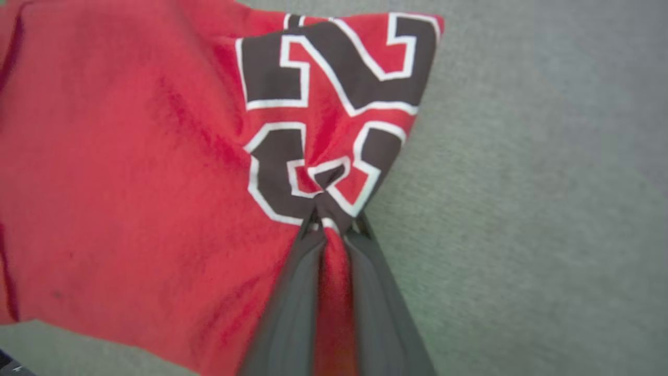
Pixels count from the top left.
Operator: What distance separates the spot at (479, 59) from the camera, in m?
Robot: It's roughly 0.134m from the lens.
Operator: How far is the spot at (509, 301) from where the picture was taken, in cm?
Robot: Approximately 11.1cm.
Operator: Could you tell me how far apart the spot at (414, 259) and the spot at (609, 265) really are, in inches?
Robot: About 3.8in.
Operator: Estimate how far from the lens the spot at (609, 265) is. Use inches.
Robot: 4.5in or so.
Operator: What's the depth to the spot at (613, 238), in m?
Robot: That's 0.117m.
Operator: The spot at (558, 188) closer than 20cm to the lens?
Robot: yes
